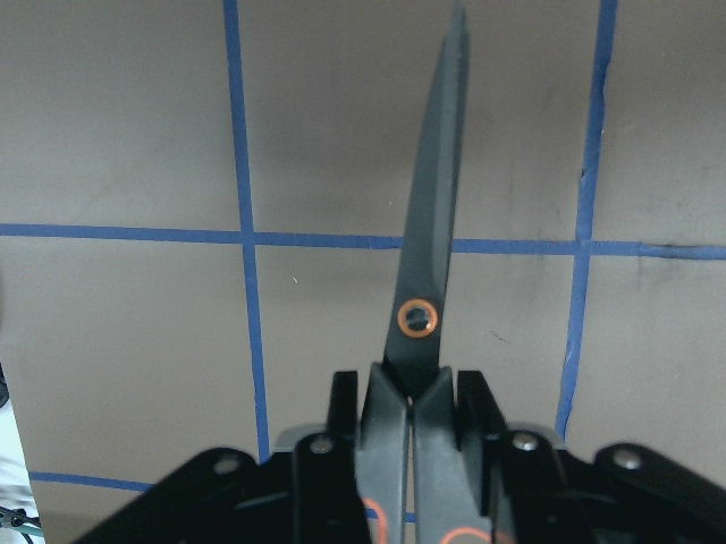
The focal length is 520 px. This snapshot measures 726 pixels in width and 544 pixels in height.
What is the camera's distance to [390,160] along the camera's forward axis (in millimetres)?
361

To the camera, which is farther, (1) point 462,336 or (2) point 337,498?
(1) point 462,336

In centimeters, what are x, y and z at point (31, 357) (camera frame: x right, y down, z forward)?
(-29.8, 7.7, 46.3)

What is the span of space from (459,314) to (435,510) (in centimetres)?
25.4

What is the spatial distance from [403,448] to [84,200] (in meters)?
0.379

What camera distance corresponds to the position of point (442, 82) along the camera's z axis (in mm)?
137

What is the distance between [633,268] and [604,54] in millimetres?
140

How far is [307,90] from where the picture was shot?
1.190ft

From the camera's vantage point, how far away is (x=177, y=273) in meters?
0.417

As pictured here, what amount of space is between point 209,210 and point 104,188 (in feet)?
0.285

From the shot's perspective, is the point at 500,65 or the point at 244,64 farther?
the point at 244,64

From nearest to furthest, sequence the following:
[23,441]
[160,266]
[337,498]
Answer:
1. [337,498]
2. [160,266]
3. [23,441]

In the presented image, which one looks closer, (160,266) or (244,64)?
(244,64)

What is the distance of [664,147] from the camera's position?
333 millimetres

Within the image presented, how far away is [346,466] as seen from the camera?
0.099 m

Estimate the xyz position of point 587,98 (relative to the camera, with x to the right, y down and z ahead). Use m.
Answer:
(0.140, -0.110, 0.335)

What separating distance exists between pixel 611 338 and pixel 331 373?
208 millimetres

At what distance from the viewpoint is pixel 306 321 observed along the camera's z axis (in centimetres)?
40.6

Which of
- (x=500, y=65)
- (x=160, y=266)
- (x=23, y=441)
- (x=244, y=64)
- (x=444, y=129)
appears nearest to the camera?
(x=444, y=129)

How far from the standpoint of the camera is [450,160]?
0.454 ft

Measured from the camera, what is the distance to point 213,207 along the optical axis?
0.397 meters

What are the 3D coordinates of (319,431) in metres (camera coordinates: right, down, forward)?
(-0.010, 0.034, 0.111)

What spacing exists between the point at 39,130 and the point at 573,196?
0.400 m
